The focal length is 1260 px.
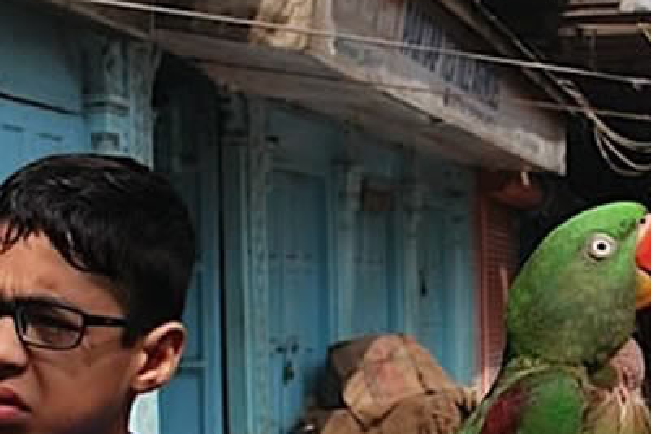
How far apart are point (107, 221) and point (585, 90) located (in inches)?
473

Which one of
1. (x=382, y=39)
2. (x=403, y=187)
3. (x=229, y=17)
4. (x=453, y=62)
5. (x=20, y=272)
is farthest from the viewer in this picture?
(x=403, y=187)

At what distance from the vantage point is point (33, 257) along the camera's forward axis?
2060 mm

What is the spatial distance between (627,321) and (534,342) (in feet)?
0.51

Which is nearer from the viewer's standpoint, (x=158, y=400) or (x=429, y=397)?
(x=158, y=400)

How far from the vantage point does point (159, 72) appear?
709 centimetres

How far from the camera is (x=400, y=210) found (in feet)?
35.8

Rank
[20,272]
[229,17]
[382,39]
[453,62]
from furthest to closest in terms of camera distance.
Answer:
[453,62] → [382,39] → [229,17] → [20,272]

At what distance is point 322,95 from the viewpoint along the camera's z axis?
7346 millimetres

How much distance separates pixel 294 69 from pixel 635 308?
4780 millimetres

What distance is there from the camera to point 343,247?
9469mm

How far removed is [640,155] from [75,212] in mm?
12826

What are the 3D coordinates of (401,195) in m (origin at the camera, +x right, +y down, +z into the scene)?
(0.66, -0.18, 10.94)

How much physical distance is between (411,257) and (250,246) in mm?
3622

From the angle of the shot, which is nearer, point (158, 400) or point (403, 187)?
point (158, 400)

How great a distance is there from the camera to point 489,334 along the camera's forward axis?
1392 centimetres

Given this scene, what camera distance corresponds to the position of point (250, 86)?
23.5 feet

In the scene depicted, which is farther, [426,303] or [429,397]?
[426,303]

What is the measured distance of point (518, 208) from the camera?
49.8ft

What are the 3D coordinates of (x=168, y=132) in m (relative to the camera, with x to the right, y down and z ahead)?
(-0.88, -0.47, 7.36)

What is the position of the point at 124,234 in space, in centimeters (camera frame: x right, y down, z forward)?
(-33, 3, 212)

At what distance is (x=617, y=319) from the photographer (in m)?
1.86

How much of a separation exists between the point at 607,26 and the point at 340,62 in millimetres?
6513
